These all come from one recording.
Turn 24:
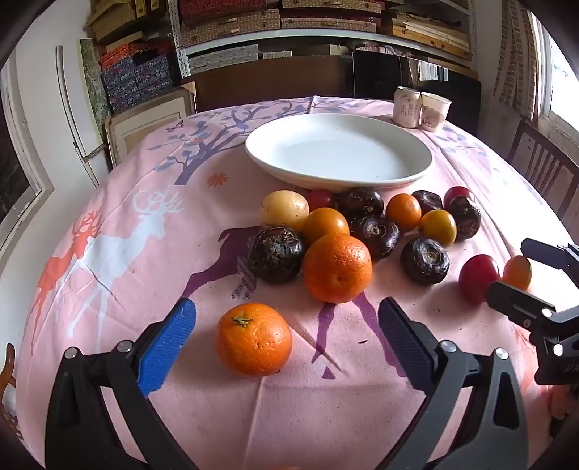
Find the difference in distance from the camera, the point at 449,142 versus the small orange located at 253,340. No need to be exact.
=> 236 mm
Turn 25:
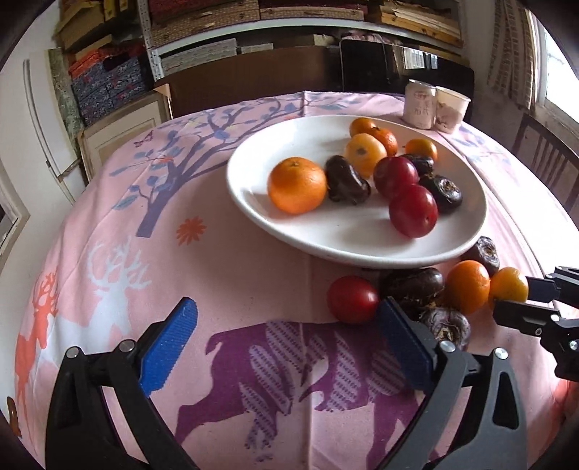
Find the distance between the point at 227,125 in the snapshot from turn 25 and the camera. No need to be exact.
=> 378 mm
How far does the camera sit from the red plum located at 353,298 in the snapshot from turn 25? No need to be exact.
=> 114 mm
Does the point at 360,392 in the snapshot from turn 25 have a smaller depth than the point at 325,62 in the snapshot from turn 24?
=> Yes
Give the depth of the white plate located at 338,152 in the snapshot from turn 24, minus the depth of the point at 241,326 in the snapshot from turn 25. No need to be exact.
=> 168 mm
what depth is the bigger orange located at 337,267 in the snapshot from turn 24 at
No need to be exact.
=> 129 mm
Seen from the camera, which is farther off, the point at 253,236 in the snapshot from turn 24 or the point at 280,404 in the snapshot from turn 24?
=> The point at 253,236 in the snapshot from turn 24
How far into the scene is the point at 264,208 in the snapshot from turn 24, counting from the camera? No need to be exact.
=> 184 mm
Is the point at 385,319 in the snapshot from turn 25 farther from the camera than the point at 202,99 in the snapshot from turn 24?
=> No
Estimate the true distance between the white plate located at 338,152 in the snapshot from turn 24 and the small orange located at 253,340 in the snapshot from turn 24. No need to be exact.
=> 279 mm
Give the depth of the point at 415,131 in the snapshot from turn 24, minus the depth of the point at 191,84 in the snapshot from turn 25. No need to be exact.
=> -447 mm
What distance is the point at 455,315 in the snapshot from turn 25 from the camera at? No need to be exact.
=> 98 mm
